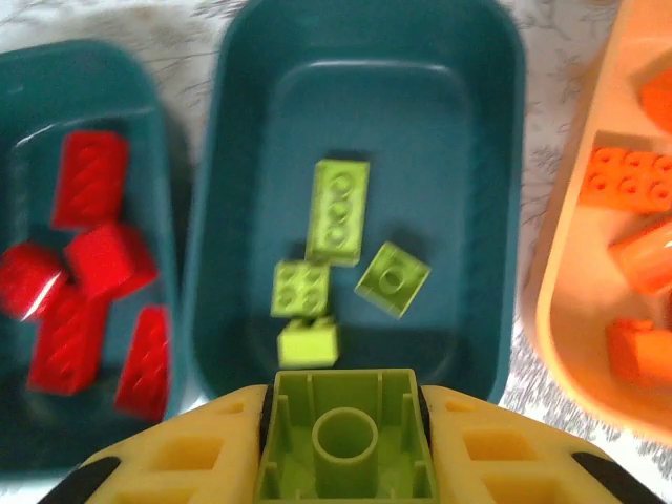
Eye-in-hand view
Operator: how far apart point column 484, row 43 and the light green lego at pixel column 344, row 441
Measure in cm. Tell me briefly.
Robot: Roughly 22.4 centimetres.
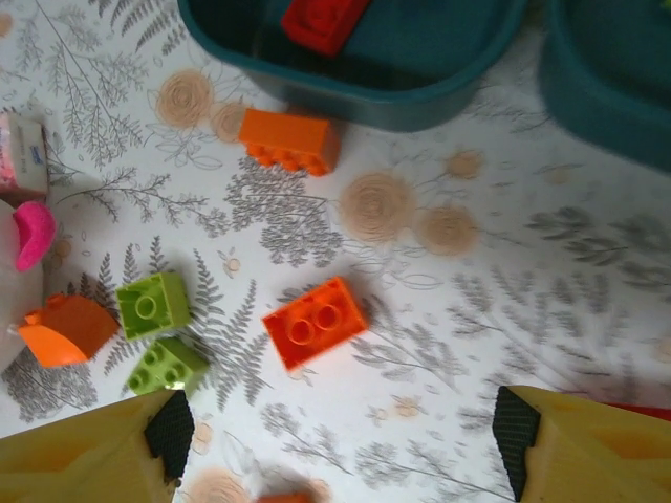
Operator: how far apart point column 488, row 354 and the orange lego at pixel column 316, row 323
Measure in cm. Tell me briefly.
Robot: Roughly 9.1 centimetres.
